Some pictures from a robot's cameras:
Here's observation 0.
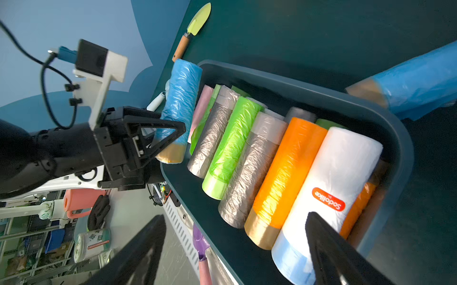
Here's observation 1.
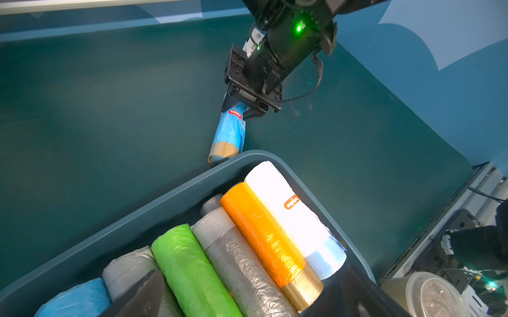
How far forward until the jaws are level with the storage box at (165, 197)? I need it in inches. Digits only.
4.3
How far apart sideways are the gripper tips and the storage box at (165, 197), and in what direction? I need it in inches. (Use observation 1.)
left 3.9
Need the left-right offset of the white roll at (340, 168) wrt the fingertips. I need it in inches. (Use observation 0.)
right 3.9
